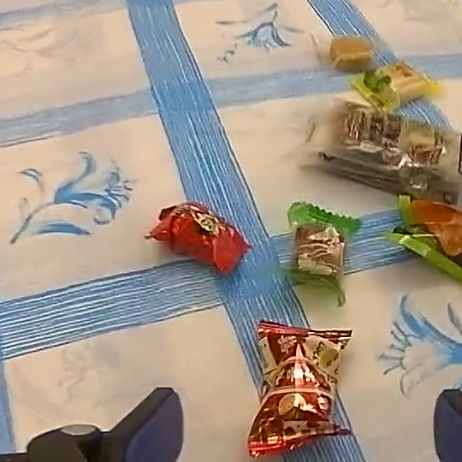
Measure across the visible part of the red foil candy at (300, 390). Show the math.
Real size ≈ 4.2 cm
Endpoints: (296, 447), (305, 329)
Apparent size = √((305 − 296)² + (447 − 329)²) = 118 px
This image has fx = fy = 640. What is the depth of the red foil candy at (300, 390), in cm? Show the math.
Distance from the camera = focal length × real size / apparent size = 640 × 4.2 / 118 = 22.8 cm
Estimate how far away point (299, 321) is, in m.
0.24
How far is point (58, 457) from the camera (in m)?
0.09
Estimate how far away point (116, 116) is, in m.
0.30
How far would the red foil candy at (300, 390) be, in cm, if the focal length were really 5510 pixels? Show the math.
Distance from the camera = focal length × real size / apparent size = 5510 × 4.2 / 118 = 196.1 cm
